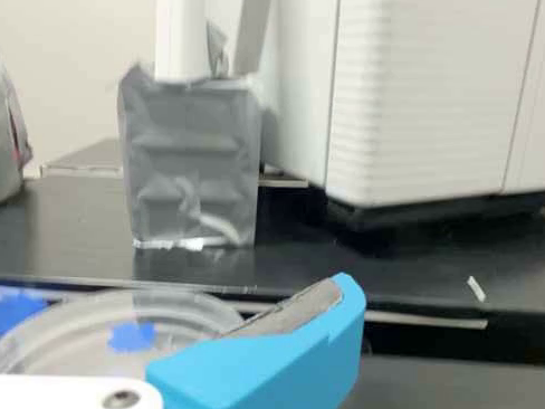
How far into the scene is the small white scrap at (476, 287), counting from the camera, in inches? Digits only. 11.4
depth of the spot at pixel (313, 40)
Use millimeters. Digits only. 336
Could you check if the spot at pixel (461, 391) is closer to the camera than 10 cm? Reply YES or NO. NO.
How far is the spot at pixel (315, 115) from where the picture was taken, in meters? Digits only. 0.342
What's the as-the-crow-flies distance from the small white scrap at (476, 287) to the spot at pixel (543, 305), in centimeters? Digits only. 3.6
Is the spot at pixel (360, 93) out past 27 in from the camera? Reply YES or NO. NO.
